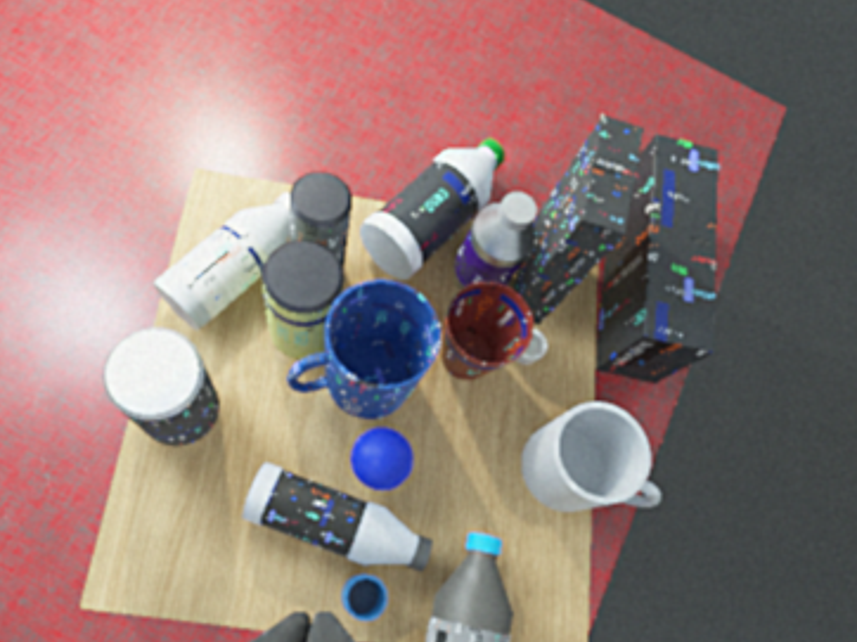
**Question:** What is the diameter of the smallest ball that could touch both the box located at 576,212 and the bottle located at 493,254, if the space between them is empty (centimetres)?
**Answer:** approximately 0.8cm

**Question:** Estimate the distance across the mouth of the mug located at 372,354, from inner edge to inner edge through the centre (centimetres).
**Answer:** approximately 8.9cm

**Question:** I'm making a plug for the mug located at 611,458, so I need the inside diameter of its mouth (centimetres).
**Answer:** approximately 7.9cm

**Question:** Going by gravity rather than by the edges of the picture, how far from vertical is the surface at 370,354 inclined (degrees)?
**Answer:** approximately 90°

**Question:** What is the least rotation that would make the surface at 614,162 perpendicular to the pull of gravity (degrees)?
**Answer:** approximately 0°

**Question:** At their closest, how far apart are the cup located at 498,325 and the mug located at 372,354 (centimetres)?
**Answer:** approximately 1.6cm

